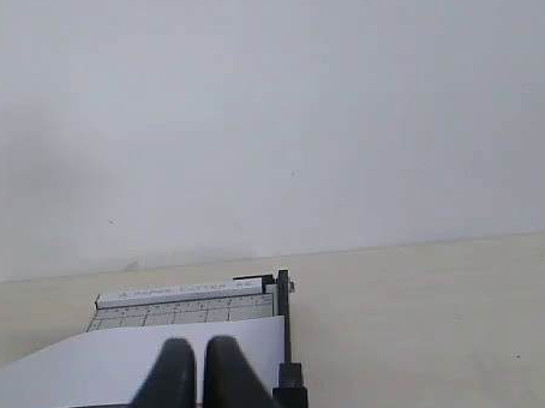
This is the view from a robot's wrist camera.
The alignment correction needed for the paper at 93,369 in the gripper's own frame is 8.4 cm left and 20.7 cm down.
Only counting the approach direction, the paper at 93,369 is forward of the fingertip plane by 30.5 cm.
